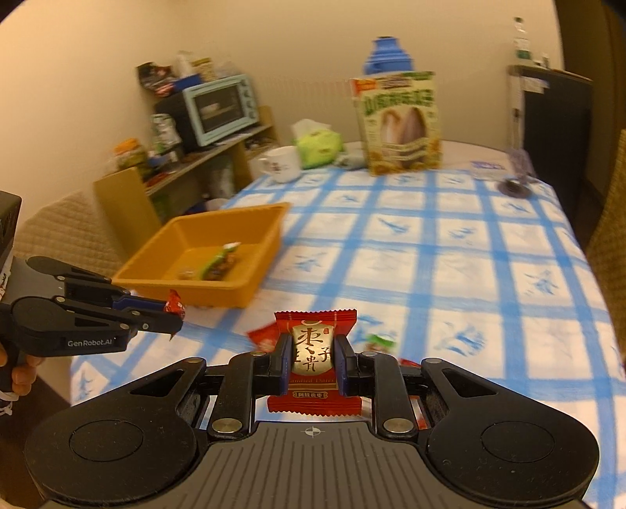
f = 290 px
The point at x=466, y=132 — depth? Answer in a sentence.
The distance from the camera to the point at x=466, y=132 comes out to 110 cm.
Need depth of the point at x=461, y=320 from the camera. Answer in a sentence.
From where the picture was taken, the point at x=461, y=320 is about 31 cm away.
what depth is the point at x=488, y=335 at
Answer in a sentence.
Judging by eye, the point at x=488, y=335 is 28 cm from the camera.
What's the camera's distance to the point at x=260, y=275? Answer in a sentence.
Seen from the camera, the point at x=260, y=275 lies at a depth of 43 cm.
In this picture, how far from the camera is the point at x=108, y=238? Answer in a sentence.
The photo places the point at x=108, y=238 at a depth of 110 cm.
